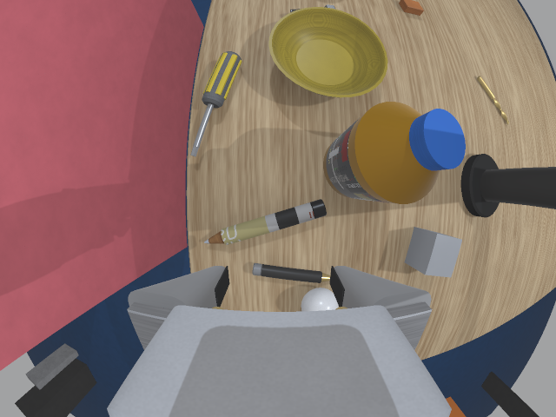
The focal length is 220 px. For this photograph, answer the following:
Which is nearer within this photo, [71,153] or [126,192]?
[71,153]

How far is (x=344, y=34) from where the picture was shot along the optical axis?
0.193m

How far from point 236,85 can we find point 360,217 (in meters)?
0.202

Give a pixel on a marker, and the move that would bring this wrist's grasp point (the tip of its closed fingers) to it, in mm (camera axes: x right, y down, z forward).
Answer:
[289,274], offset (11, 33, 109)

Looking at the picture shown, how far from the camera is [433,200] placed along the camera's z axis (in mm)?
222

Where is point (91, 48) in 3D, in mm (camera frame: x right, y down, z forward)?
(-451, -388, 278)

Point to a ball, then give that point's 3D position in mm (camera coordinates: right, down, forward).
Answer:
[319,301], at (41, 91, 197)

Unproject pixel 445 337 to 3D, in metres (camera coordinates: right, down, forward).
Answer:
(0.279, 0.215, 0.239)

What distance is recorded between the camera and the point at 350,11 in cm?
20.1

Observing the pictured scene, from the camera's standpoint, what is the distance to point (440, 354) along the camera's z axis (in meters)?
1.072

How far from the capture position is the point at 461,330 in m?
0.239

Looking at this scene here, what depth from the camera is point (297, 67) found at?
0.677ft

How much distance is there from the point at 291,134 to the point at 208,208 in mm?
119

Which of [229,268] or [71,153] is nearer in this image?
[229,268]

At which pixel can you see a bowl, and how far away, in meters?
(328, 52), 0.205 meters

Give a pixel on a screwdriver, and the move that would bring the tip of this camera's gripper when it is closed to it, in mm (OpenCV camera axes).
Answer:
(217, 89), offset (-62, -155, 83)

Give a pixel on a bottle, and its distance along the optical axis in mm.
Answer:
[393,154], 102 mm

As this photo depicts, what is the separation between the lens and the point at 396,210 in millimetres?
223

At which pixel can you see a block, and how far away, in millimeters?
(433,253), 181 millimeters

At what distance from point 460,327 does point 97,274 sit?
788 mm

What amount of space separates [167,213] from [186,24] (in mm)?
907

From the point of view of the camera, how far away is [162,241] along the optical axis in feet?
2.501
